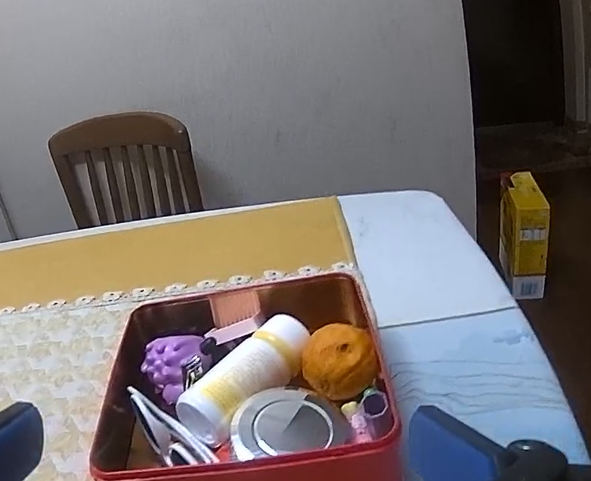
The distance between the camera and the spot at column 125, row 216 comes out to 1.4 meters.
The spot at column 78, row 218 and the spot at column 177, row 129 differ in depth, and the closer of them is the spot at column 177, row 129.
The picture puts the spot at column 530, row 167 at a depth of 2.5 meters.
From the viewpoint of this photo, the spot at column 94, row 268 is 0.7 meters away.
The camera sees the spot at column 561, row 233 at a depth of 2.0 meters.
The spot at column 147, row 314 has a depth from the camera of 0.4 meters.
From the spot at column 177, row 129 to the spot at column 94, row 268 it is 0.6 meters.
